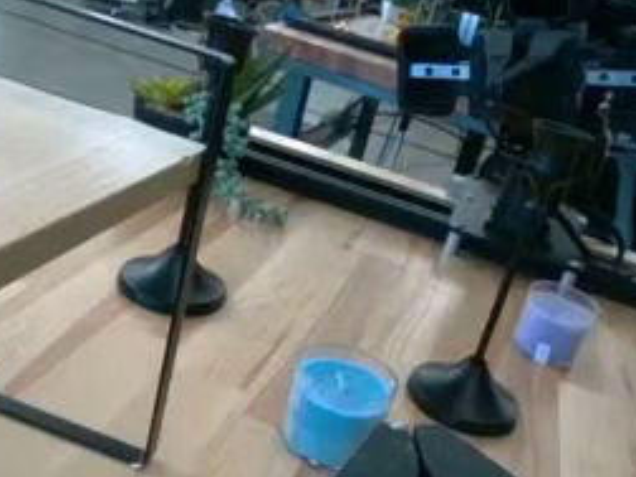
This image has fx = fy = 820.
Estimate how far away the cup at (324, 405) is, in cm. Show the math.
True size ≈ 4.7 cm
Endpoints: (291, 399), (385, 418)
Size in pixels = √((385 - 291)² + (418 - 399)²) = 96 px
Distance = focal length × true size / size in pixels = 820 × 4.7 / 96 = 40.1 cm
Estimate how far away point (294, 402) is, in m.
0.413
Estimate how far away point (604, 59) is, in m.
0.524
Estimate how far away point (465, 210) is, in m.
0.760
